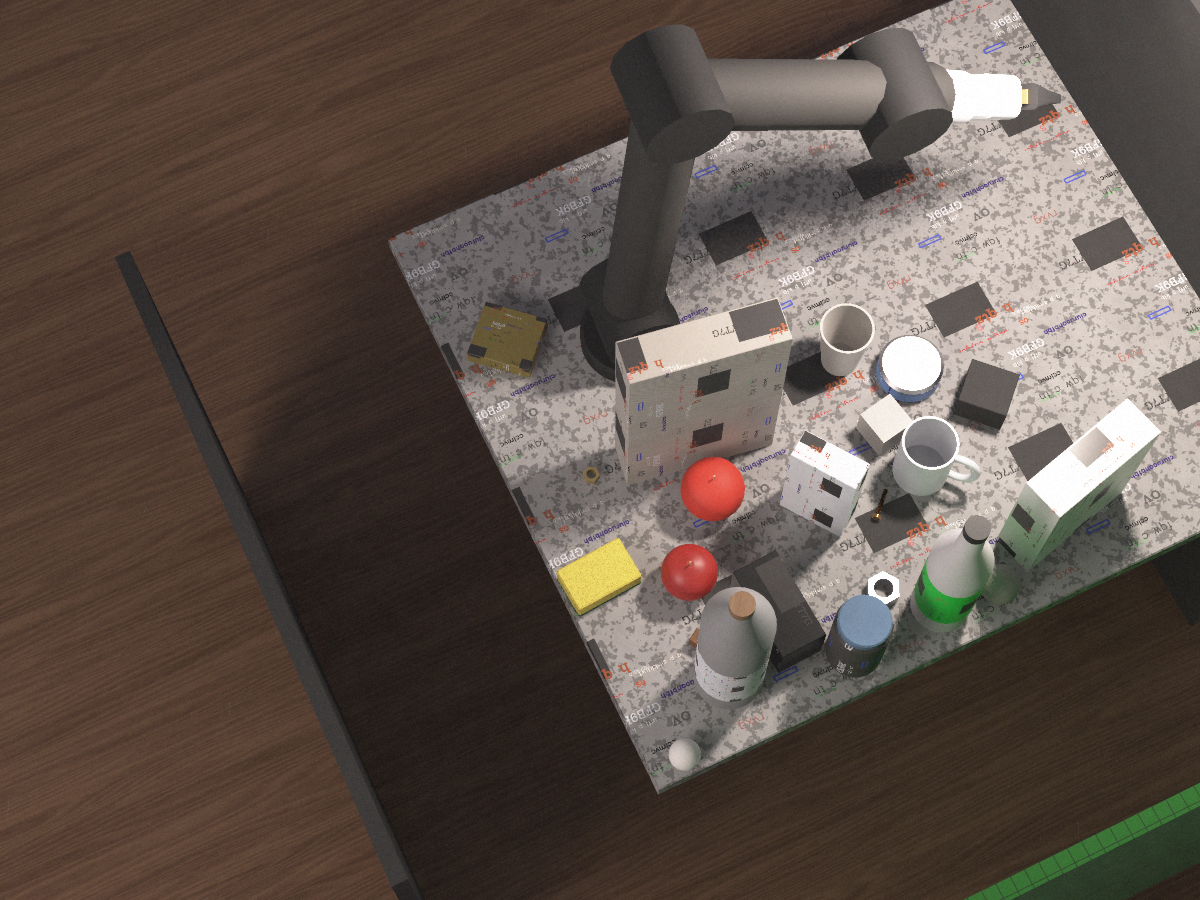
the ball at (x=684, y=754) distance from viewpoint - 2.63 m
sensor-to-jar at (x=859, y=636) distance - 2.58 m
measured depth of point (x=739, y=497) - 2.73 m
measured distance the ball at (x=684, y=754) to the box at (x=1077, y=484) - 0.57 m
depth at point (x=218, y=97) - 3.75 m
